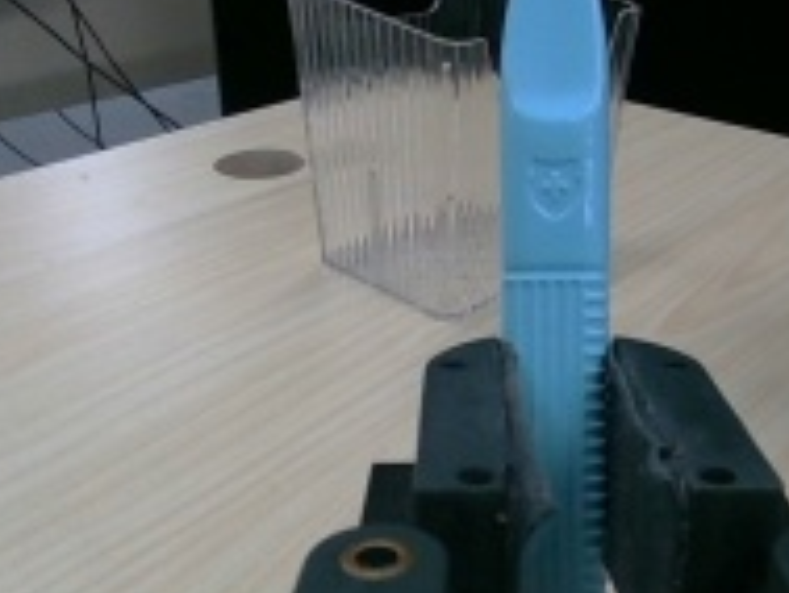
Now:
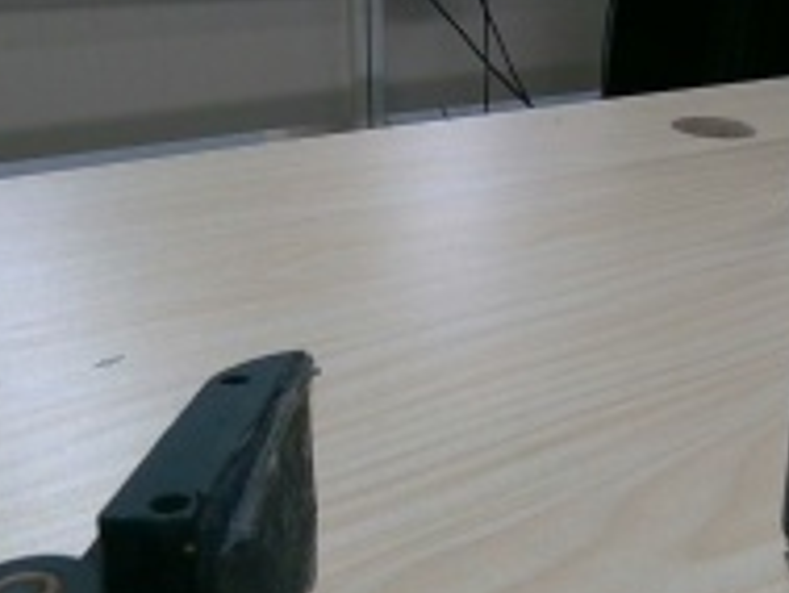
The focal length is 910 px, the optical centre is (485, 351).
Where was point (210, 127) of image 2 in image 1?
out of view
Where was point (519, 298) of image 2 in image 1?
out of view
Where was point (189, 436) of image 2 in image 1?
on the gripper
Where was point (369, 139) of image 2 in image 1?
out of view
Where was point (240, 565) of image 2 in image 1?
on the gripper
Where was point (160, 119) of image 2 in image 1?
out of view
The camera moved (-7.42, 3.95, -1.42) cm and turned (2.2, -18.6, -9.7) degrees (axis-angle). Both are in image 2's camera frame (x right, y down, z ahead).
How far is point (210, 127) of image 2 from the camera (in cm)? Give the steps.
Match in image 1: out of view, so can't triangulate
Depth ≈ 156.1 cm
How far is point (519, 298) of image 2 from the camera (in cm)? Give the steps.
Match in image 1: out of view, so can't triangulate
Depth ≈ 31.5 cm
